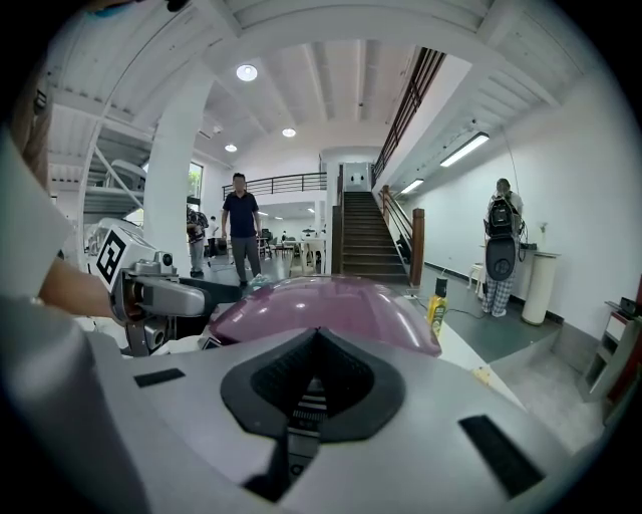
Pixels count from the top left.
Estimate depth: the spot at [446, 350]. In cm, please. 34.2 cm.
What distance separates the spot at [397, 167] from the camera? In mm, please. 2884 mm.
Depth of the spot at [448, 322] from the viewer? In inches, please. 47.6 in.
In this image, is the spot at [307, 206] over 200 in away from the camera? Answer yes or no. Yes.
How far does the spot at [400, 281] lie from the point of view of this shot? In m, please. 2.503 m.
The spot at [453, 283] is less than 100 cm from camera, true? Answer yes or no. No.
